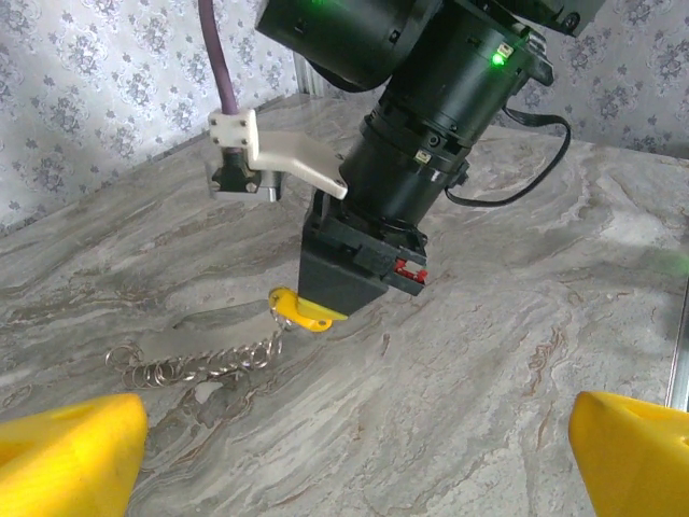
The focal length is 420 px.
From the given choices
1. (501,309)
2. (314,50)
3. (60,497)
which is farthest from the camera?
(501,309)

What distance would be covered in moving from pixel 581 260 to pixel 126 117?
662 millimetres

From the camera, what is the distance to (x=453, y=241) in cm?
45.2

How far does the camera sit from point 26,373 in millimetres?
360

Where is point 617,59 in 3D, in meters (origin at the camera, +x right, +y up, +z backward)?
(0.383, 0.286, -0.598)

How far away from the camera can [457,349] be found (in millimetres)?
344

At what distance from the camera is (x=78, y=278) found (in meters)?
0.46

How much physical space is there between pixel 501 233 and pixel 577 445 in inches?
15.32

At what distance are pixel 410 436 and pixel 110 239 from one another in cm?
42.5

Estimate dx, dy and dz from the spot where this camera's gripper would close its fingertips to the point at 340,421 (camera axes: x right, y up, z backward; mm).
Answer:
(-8, -82, -211)

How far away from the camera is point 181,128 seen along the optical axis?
733 mm

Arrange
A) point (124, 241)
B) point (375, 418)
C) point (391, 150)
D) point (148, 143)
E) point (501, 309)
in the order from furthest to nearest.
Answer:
1. point (148, 143)
2. point (124, 241)
3. point (501, 309)
4. point (375, 418)
5. point (391, 150)

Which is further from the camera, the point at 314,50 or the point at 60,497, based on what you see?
the point at 314,50

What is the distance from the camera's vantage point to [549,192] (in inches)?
20.15

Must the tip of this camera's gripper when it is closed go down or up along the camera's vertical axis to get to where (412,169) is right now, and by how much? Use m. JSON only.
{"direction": "up", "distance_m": 0.081}

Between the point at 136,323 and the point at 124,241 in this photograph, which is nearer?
the point at 136,323

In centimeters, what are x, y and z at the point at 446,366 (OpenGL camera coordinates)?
(7.6, -8.4, -33.2)

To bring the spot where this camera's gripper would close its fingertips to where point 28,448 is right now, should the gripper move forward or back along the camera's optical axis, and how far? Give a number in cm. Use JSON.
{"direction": "back", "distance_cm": 2.3}

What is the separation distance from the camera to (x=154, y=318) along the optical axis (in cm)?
40.1

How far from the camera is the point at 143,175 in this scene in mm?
642

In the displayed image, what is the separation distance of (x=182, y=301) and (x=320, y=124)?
0.44m

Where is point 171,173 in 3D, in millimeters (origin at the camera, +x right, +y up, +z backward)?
(-268, 129, -633)

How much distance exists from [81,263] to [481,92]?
471mm

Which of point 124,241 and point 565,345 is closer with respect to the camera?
point 565,345

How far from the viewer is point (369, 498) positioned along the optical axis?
10.32 inches

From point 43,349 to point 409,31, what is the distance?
40.7 cm

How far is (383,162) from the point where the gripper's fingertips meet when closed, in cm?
15.3
